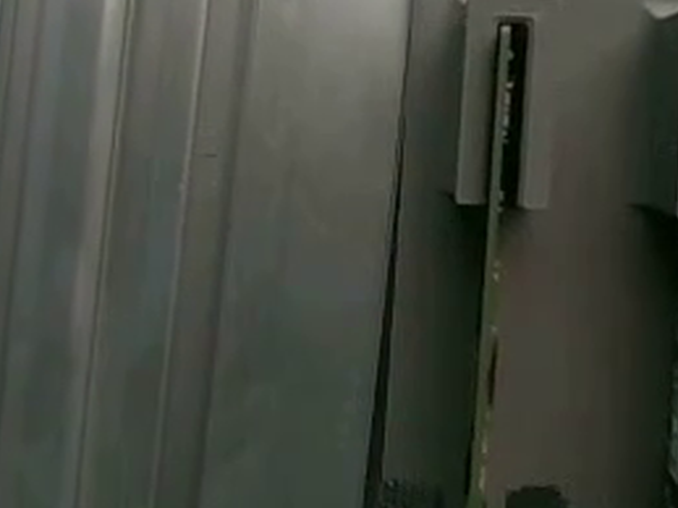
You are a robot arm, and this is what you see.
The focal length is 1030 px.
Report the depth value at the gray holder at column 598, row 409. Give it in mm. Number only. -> 192
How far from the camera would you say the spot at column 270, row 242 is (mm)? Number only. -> 199
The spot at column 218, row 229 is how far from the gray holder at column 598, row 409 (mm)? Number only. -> 79
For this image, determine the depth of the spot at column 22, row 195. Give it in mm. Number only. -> 202
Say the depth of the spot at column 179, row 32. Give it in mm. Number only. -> 196
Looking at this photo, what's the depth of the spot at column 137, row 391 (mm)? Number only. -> 205
